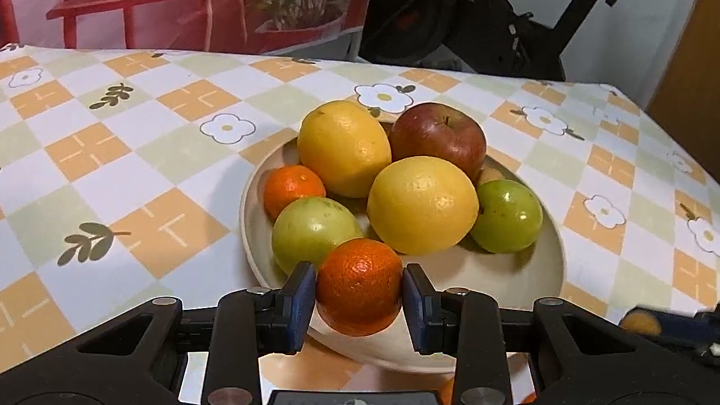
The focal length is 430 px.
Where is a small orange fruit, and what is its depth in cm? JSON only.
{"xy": [360, 287], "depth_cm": 14.4}
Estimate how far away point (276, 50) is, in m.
1.094
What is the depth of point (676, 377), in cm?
5.2
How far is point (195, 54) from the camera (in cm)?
42.5
